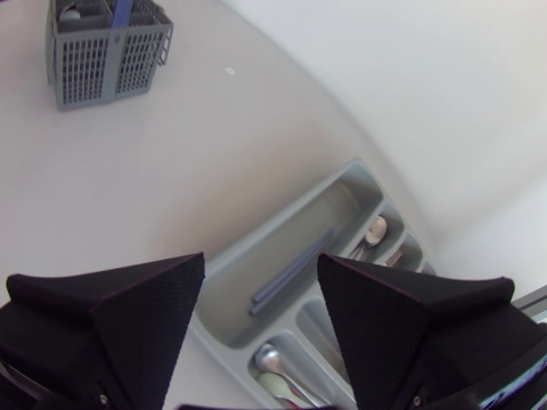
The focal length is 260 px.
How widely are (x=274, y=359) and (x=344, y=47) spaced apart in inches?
26.29

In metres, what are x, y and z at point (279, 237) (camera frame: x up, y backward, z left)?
(-0.041, -0.327, -0.008)

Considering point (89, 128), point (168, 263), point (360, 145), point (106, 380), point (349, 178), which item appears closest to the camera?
point (106, 380)

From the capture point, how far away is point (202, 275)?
11.2 centimetres

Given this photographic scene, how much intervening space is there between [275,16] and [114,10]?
0.583 meters

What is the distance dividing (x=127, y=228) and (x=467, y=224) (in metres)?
0.750

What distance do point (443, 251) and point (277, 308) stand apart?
0.622 metres

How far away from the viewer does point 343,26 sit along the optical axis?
52.6 centimetres

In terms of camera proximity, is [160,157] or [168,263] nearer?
[168,263]

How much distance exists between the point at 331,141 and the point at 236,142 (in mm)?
226

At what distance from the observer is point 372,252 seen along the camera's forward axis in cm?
39.8

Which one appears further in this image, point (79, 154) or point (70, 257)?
point (79, 154)

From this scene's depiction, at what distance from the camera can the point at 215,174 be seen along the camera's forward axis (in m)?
0.321

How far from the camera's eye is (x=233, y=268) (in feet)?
0.896

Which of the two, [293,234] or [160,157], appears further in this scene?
[293,234]

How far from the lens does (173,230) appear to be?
0.258m

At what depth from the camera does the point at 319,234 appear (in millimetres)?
367

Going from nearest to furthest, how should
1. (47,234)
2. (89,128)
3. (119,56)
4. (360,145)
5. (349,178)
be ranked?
(47,234), (119,56), (89,128), (349,178), (360,145)

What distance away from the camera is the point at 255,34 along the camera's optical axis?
614 mm

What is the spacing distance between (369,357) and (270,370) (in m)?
0.204

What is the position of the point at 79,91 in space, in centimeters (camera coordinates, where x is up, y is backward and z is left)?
(13.6, -22.8, 23.7)

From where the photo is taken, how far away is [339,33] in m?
0.543

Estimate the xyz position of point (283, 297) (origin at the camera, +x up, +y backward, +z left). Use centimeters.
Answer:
(-10.2, -27.3, -1.1)
